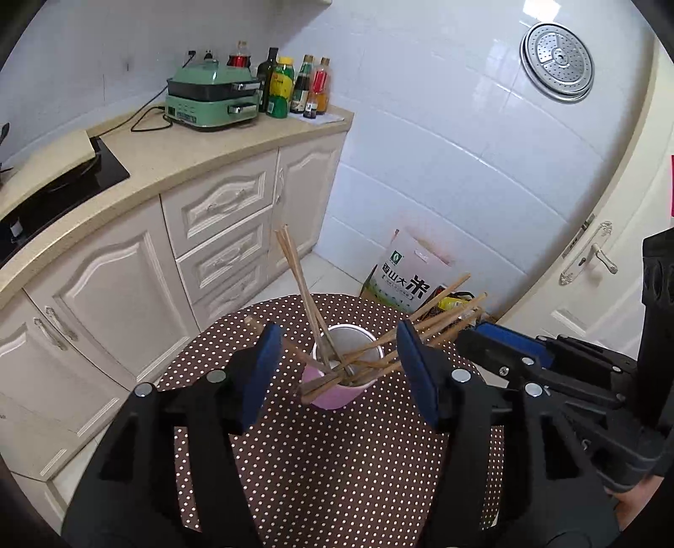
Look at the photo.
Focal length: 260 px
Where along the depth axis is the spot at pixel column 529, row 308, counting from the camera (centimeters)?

69.1 cm.

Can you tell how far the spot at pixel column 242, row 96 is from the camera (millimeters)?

621 mm.

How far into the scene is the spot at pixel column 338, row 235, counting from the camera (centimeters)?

136.6 cm.

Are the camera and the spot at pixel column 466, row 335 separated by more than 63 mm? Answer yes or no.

Yes.

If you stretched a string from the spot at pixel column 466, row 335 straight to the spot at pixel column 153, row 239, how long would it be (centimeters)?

65.5 cm.

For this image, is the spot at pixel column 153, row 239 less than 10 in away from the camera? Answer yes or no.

No.

